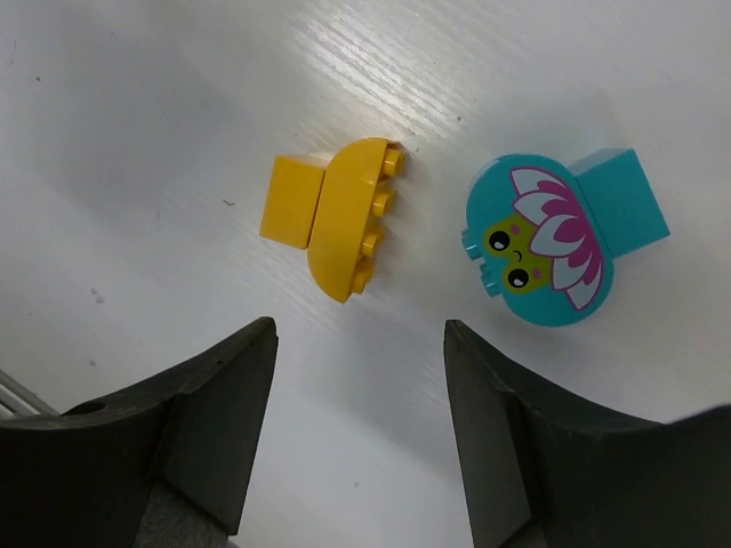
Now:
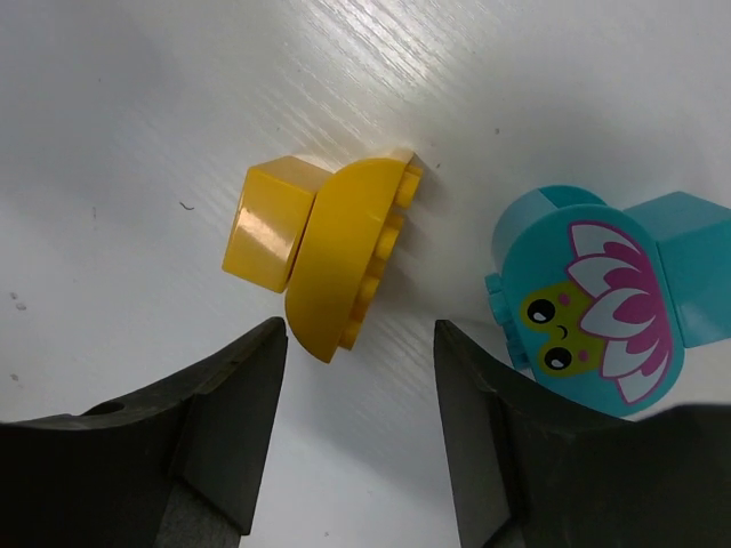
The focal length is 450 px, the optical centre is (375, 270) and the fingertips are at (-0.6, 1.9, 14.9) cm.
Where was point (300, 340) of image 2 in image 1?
[321, 286]
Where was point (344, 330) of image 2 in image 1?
[352, 279]
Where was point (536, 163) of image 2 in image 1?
[491, 139]
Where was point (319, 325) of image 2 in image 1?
[333, 272]
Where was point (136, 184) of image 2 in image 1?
[190, 189]
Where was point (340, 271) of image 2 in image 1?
[345, 227]
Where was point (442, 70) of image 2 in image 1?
[413, 78]
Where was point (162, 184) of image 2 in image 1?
[210, 186]
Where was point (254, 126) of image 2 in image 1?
[277, 135]
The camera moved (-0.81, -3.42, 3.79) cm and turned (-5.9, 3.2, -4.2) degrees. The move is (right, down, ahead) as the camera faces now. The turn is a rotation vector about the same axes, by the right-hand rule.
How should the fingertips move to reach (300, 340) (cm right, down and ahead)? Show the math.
In image 1: (321, 286)
Lens distortion: small
With the camera's turn undone = (321, 286) rotated by (5.9, -3.2, 4.2) degrees = (296, 235)
Disparity in y = 235 − 340 = -105 px
Pixels from centre = 235 − 270 = -35 px
Depth = (focal length × move down − pixels from centre × move ahead) ÷ disparity = (450 × (-3.42) − (-35) × 3.79) ÷ (-105) = (-1539 − (-132.65)) ÷ (-105) = -1406.35 ÷ (-105) = 13.4 cm
Right of the camera = (x − centre x) × depth ÷ focal length = (300 − 375) × 13.4 ÷ 450 = -2.2 cm
Down from the camera = (y − centre y) × depth ÷ focal length = (340 − 270) × 13.4 ÷ 450 = 2.1 cm
From the fingertips = (right, down, depth) − fingertips = (-2.2, 2.1, 13.4) − (-0.6, 1.9, 14.9) = (-1.6, 0.2, -1.5) cm
Between the fingers? maybe
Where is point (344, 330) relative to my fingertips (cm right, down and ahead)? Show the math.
In image 1: (352, 279)
Lens distortion: small
With the camera's turn undone = (352, 279) rotated by (5.9, -3.2, 4.2) degrees = (328, 230)
Disparity in y = 230 − 330 = -100 px
Pixels from centre = 230 − 270 = -40 px
Depth = (focal length × move down − pixels from centre × move ahead) ÷ disparity = (450 × (-3.42) − (-40) × 3.79) ÷ (-100) = (-1539 − (-151.6)) ÷ (-100) = -1387.4 ÷ (-100) = 13.9 cm
Right of the camera = (x − centre x) × depth ÷ focal length = (344 − 375) × 13.9 ÷ 450 = -1.0 cm
Down from the camera = (y − centre y) × depth ÷ focal length = (330 − 270) × 13.9 ÷ 450 = 1.9 cm
From the fingertips = (right, down, depth) − fingertips = (-1.0, 1.9, 13.9) − (-0.6, 1.9, 14.9) = (-0.4, 0.0, -1.0) cm
Between the fingers? yes
